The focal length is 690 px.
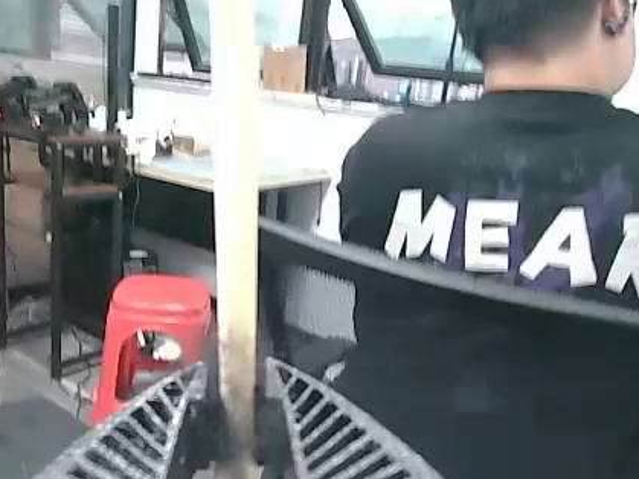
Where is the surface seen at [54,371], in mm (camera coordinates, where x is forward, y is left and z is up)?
(1880, 737, -366)

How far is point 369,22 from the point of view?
228.1 centimetres

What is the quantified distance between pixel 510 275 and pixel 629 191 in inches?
5.04

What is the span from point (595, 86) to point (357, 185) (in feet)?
0.835

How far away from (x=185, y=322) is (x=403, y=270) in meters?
1.091

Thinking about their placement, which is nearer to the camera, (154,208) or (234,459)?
(234,459)

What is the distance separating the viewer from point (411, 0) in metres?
2.213

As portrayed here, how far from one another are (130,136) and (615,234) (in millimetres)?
1545

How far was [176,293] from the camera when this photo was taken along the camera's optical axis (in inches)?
67.07

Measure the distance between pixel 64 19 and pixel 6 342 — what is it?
1.288m

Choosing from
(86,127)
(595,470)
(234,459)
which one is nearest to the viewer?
(234,459)

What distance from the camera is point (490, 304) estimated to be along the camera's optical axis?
59.9cm

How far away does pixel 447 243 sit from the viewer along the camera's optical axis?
705mm

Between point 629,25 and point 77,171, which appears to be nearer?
point 629,25

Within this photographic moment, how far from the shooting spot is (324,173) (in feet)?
7.047

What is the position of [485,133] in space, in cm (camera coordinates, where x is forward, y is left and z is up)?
(70.9, -16.6, 10.6)

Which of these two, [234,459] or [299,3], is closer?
[234,459]

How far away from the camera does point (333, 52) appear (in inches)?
92.22

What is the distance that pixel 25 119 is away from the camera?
1743mm

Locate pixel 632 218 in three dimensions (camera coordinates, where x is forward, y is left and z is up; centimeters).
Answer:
(64.7, -28.2, 1.8)

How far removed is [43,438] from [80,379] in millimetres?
1367

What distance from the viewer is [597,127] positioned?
68.1 cm

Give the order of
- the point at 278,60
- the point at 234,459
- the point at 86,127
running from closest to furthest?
the point at 234,459
the point at 86,127
the point at 278,60
